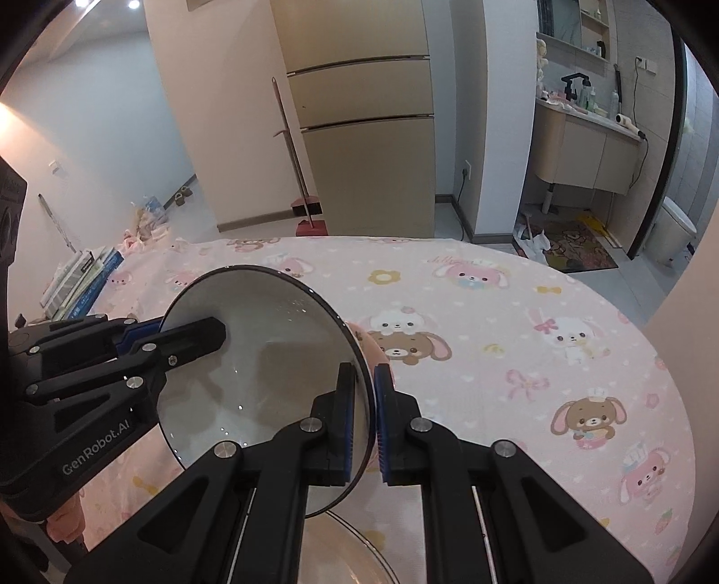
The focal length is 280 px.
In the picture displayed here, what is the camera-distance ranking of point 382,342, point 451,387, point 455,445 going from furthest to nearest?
point 382,342 > point 451,387 > point 455,445

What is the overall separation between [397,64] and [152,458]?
1174 millimetres

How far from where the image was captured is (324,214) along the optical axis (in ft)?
4.057

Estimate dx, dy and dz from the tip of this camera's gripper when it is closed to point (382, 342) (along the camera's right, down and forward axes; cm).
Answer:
(2.1, 0.3, 12.8)

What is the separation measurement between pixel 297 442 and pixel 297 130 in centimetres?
140.4

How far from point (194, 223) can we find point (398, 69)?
84.76 inches

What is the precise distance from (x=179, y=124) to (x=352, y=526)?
78.67 inches

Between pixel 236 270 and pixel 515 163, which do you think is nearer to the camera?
pixel 236 270

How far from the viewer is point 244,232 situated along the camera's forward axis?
174.1 centimetres

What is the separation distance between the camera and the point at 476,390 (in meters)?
0.212

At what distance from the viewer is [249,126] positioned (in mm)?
1260

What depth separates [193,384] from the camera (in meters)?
0.129

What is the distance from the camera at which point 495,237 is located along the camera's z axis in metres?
1.379

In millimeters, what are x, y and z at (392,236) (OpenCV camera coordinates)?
(164, -313, 1313)

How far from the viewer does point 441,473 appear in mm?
56

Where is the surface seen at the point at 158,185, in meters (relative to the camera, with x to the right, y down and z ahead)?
(-2.270, -1.312, 2.338)

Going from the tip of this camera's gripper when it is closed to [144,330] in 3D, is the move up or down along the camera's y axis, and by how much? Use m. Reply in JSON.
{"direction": "up", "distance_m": 0.021}

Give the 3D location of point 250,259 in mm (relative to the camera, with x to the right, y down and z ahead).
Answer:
(-154, -58, 372)

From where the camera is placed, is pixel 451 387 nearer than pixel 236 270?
No

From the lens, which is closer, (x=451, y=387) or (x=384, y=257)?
(x=451, y=387)

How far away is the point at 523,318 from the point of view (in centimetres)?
25.0

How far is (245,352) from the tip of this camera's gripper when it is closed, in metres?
0.065

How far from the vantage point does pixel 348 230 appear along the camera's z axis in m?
1.302

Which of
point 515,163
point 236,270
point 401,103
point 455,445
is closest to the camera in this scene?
point 455,445

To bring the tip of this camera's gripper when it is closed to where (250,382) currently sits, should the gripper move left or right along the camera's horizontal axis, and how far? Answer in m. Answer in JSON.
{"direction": "left", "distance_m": 0.061}

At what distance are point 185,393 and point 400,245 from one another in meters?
0.294

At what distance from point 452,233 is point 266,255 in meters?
1.352
